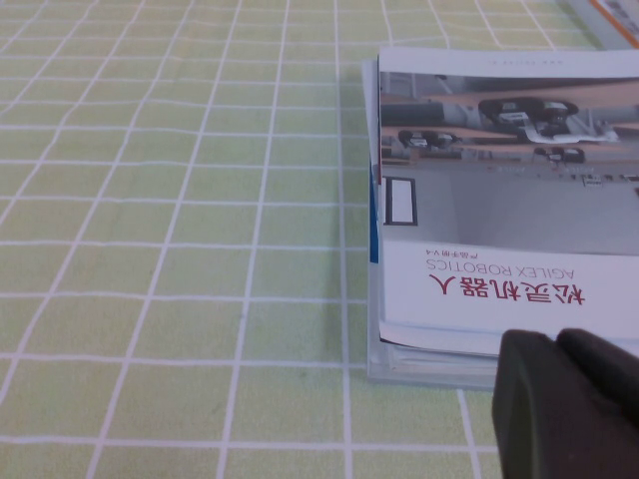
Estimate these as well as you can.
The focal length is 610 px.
Input: So how far away from us is the spot at pixel (184, 250) in this picture?
Output: Maybe 13.3 in.
Input: Need to know the nearer one: the spot at pixel (485, 331) or the spot at pixel (600, 63).
Output: The spot at pixel (485, 331) is nearer the lens.
Input: the spot at pixel (331, 208) further from lens than the spot at pixel (345, 25)
Write 1 for yes and 0 for no.
Output: 0
Input: please estimate depth for the spot at pixel (224, 262)
Output: About 13.0 in.
